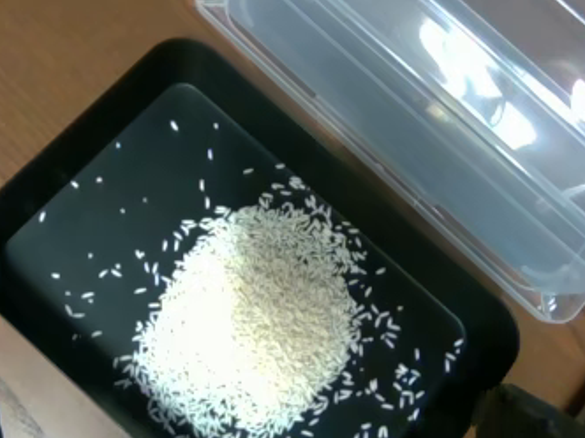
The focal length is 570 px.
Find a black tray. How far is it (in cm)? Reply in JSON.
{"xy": [122, 145], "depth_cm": 35.5}
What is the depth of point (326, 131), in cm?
37.3
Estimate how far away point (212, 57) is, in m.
0.355
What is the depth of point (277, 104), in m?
0.374
